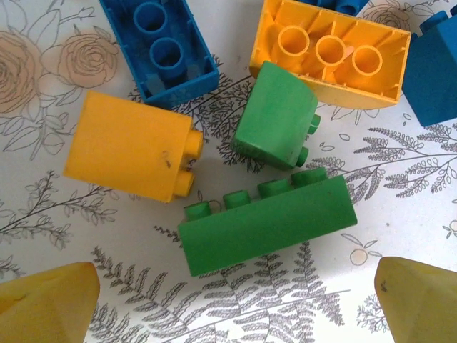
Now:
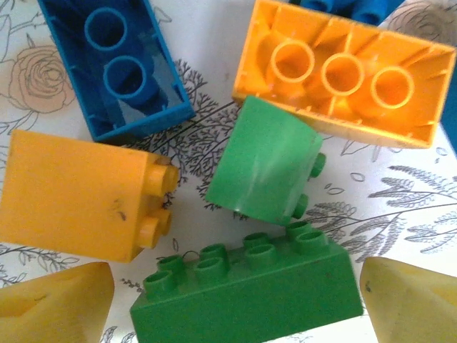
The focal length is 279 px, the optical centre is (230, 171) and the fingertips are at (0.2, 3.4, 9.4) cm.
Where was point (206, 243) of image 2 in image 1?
[226, 192]
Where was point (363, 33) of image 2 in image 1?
[344, 21]
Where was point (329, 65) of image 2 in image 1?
[320, 44]
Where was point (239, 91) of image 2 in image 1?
[255, 62]
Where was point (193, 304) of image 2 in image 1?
[227, 219]
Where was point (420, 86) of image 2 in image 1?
[388, 61]
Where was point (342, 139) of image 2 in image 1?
[332, 106]
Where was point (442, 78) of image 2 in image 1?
[402, 53]
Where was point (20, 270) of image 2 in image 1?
[65, 221]
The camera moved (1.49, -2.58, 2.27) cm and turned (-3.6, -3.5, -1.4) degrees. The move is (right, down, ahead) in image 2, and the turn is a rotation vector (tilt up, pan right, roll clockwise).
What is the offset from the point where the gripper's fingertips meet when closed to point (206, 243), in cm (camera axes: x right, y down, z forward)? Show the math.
Match in image 1: (226, 192)
Lens distortion: small
With the camera's turn undone = (226, 192) rotated by (3.6, 3.5, 1.4) degrees = (243, 175)
Shift in y = 175 - 243 = -68 px
Pixels from centre = 175 - 171 = 4 px
Depth = (focal length * move down - pixels from centre * move ahead) / shift = (279 * (-2.58) - 4 * 2.27) / (-68) = (-719.82 - 9.08) / (-68) = -728.9 / (-68) = 10.7 cm
Right of the camera = (x - centre x) * depth / focal length = (206 - 230) * 10.7 / 279 = -0.9 cm
Down from the camera = (y - centre y) * depth / focal length = (243 - 171) * 10.7 / 279 = 2.8 cm
Offset = (right, down, depth) - fingertips = (-0.9, 2.8, 10.7) - (0.2, 3.4, 9.4) = (-1.1, -0.6, 1.3) cm
Would the fingertips close on that exact spot? maybe
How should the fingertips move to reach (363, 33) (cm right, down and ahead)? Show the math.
Match in image 1: (344, 21)
Lens distortion: small
With the camera's turn undone = (344, 21) rotated by (3.6, 3.5, 1.4) degrees = (373, -4)
Shift in y = -4 - 33 = -37 px
Pixels from centre = -4 - 171 = -175 px
Depth = (focal length * move down - pixels from centre * move ahead) / shift = (279 * (-2.58) - (-175) * 2.27) / (-37) = (-719.82 - (-397.25)) / (-37) = -322.57 / (-37) = 8.7 cm
Right of the camera = (x - centre x) * depth / focal length = (363 - 230) * 8.7 / 279 = 4.1 cm
Down from the camera = (y - centre y) * depth / focal length = (33 - 171) * 8.7 / 279 = -4.3 cm
Offset = (right, down, depth) - fingertips = (4.1, -4.3, 8.7) - (0.2, 3.4, 9.4) = (3.9, -7.7, -0.7) cm
Would the fingertips close on that exact spot? no
